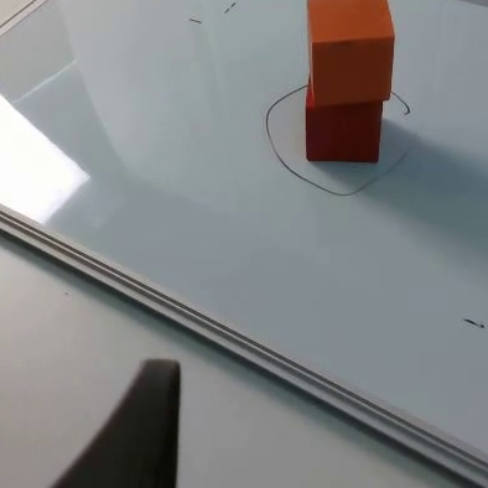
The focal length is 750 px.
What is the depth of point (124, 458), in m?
0.084
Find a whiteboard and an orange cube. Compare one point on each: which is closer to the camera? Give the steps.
Whiteboard: at (102, 129), depth ≈ 58.1 cm
Orange cube: at (349, 26), depth ≈ 46.3 cm
Compare the depths: 46.3 < 58.1
Closer: orange cube
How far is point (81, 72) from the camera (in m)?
0.633
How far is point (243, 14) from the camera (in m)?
0.663
